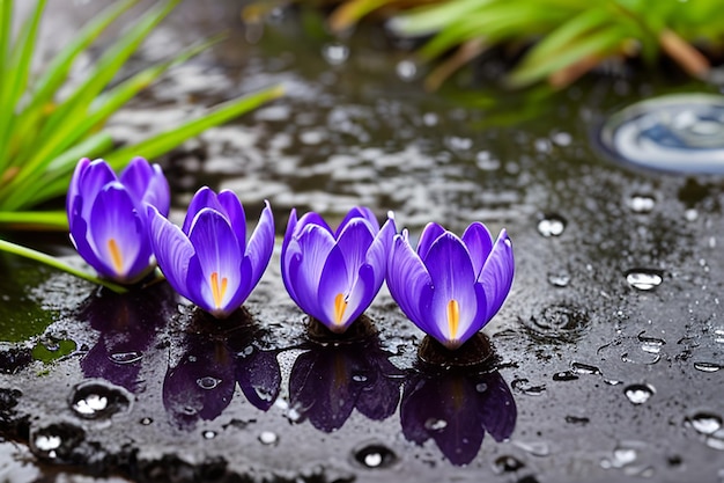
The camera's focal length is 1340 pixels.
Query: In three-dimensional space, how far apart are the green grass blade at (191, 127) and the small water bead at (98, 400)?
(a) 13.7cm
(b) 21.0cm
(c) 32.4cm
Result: a
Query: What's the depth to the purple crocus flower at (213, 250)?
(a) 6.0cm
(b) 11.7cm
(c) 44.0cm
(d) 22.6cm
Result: c
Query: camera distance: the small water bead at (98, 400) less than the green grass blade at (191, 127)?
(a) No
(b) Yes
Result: b
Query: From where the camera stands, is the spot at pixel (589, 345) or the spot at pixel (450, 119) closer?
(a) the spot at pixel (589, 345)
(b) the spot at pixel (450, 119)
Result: a
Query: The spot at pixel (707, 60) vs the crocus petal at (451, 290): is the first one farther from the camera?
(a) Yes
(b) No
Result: a
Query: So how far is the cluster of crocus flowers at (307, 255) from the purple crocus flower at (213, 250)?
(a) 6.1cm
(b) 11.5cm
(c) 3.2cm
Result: c
